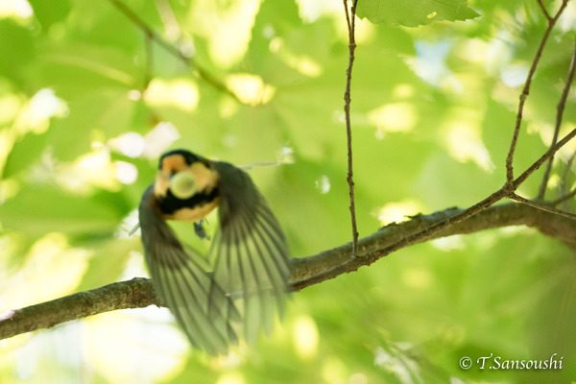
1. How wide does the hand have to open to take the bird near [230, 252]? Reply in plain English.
The bird near [230, 252]: about 51 millimeters.
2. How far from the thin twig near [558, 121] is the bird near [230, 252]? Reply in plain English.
I get 153 millimeters.
